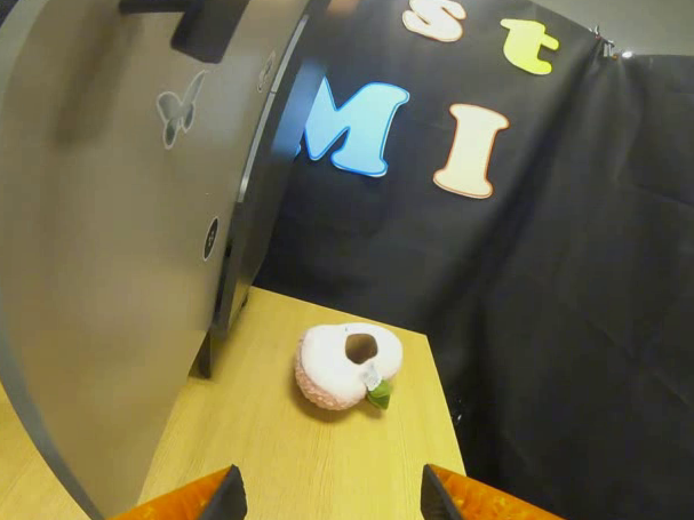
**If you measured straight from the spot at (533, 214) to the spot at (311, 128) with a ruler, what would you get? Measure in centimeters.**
approximately 62.5 cm

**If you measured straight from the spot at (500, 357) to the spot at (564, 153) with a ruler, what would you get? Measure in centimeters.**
approximately 66.2 cm

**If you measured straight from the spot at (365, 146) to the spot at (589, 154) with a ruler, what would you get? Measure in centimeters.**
approximately 60.5 cm

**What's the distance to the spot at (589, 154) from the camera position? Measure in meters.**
approximately 0.790 m

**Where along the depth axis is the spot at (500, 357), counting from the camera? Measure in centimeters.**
approximately 83.7 cm

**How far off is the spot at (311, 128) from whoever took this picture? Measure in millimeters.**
approximately 855 mm

